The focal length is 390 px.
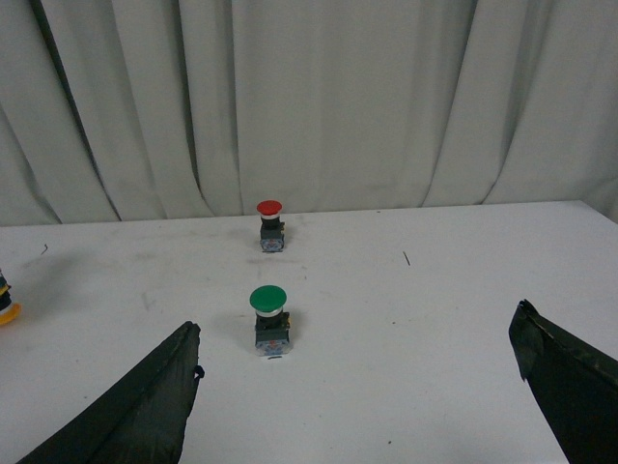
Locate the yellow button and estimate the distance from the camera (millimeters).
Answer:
[6,307], 471 millimeters

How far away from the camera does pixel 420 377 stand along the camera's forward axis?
401 millimetres

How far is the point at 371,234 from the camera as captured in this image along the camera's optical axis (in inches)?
25.71

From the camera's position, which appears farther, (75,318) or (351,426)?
(75,318)

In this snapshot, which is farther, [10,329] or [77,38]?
[77,38]

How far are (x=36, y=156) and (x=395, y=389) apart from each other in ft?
2.120

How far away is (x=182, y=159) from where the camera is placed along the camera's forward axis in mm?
626

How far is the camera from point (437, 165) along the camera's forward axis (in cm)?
67.0

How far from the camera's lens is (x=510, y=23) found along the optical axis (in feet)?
1.777

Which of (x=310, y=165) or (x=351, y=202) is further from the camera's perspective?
(x=351, y=202)

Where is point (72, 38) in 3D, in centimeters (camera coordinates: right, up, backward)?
(-32.5, 27.3, -52.2)

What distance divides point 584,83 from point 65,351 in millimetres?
827

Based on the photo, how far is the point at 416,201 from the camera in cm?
71.9

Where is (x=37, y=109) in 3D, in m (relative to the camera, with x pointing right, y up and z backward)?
(-0.414, 0.193, -0.578)

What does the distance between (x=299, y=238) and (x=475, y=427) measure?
382mm

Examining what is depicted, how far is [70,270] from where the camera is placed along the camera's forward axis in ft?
1.912

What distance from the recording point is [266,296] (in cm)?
40.4

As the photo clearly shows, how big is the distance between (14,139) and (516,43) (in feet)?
2.589
